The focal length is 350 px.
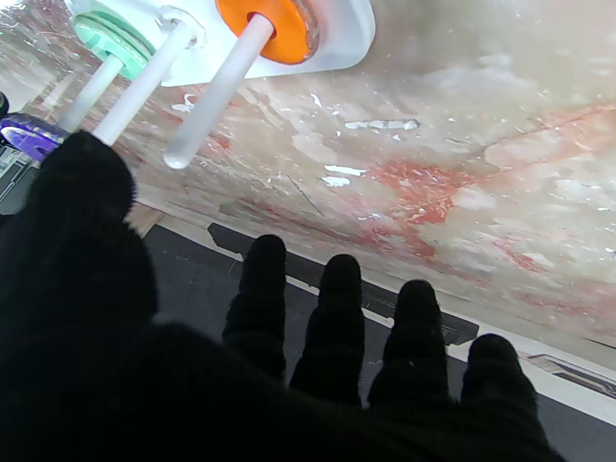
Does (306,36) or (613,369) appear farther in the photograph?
(613,369)

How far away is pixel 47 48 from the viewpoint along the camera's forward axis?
1.066 feet

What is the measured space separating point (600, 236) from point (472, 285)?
0.221 metres

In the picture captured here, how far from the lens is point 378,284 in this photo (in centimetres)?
58.7

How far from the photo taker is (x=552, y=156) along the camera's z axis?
186 mm

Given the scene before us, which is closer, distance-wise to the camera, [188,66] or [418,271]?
[188,66]

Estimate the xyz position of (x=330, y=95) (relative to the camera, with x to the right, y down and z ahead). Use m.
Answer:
(0.014, -0.084, 0.215)

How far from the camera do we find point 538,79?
148 mm

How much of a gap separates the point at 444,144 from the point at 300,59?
0.107 metres

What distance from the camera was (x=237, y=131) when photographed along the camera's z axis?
1.037 ft

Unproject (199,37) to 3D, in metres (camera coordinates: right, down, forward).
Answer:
(-0.062, -0.110, 0.197)

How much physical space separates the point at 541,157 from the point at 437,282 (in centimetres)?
32.9

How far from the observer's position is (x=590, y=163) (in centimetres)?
17.9

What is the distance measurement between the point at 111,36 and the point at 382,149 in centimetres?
18.7

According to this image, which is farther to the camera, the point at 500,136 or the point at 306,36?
the point at 500,136

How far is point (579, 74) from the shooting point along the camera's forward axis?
138mm

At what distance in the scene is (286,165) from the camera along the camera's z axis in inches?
13.39

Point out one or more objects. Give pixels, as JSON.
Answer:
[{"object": "orange ring", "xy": [274, 27]}]
